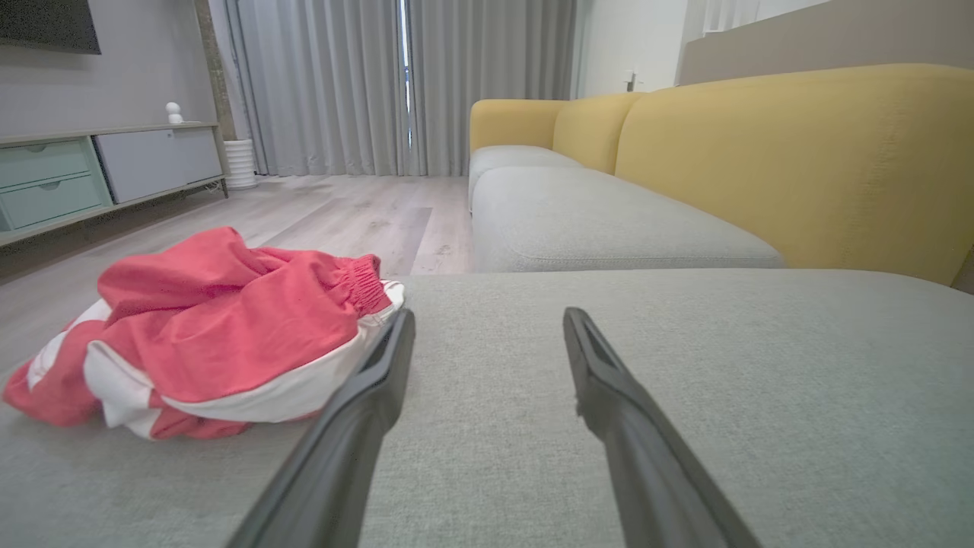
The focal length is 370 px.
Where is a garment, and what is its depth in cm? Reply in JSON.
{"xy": [221, 328], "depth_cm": 21.0}
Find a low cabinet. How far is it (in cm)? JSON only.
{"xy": [92, 171], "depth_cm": 157.5}
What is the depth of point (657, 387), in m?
0.26
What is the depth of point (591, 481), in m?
0.20
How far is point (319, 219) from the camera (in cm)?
211.0
